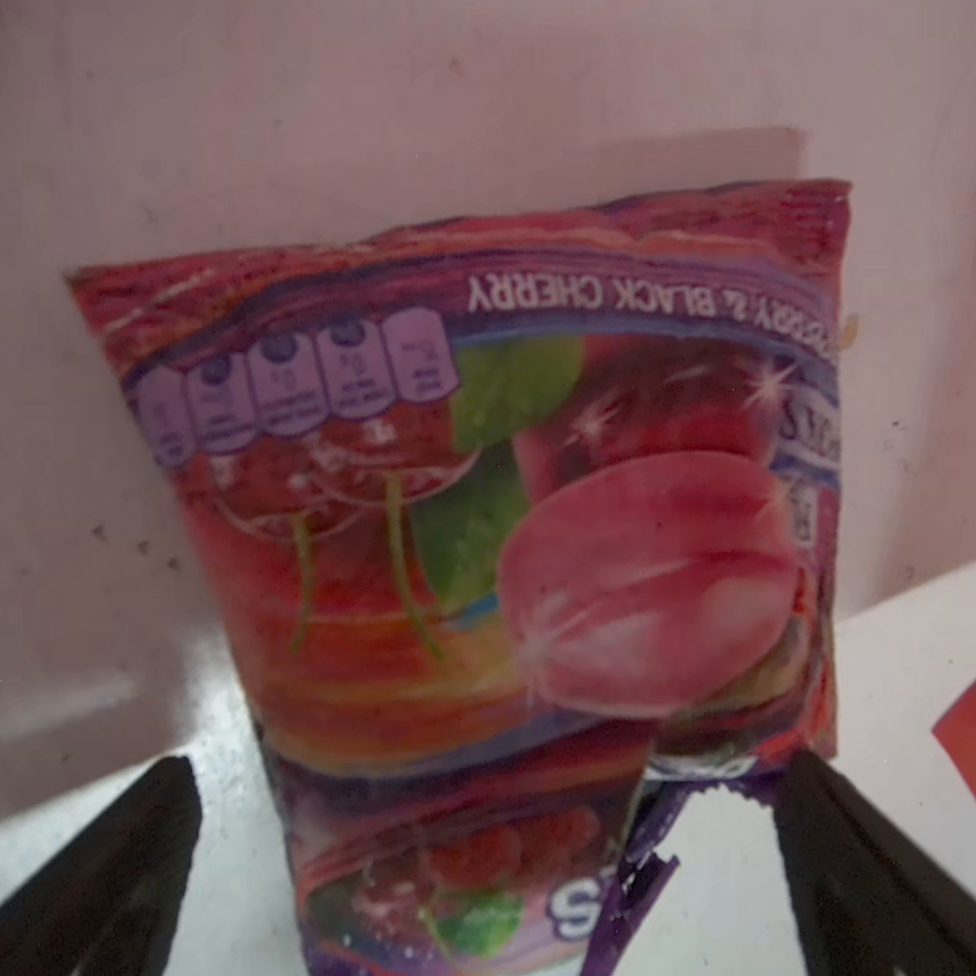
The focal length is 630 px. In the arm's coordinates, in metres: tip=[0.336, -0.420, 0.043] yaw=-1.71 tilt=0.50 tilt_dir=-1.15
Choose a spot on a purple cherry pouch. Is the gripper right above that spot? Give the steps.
Purple cherry pouch: at (543, 522)
Spot straight below the gripper: (470, 803)
Offset right in the image ≈ 0.007 m
Offset up in the image ≈ 0.043 m
Image right, in the arm's axes = (cos(yaw), sin(yaw)) = (cos(-1.71), sin(-1.71)) = (-0.139, -0.990)
Image up, in the arm's axes = (-sin(yaw), cos(yaw)) = (0.990, -0.139)
Move = offset right · image right + offset up · image up = 0.007 · (-0.139, -0.990) + 0.043 · (0.990, -0.139) = (0.042, -0.013) m
New position = tip + move = (0.336, -0.420) + (0.042, -0.013) = (0.378, -0.433) m
Length of the move = √(0.042² + (-0.013)²) = 0.044 m
Lined up (within 0.02 m)? 0.044 ≥ 0.02, so no
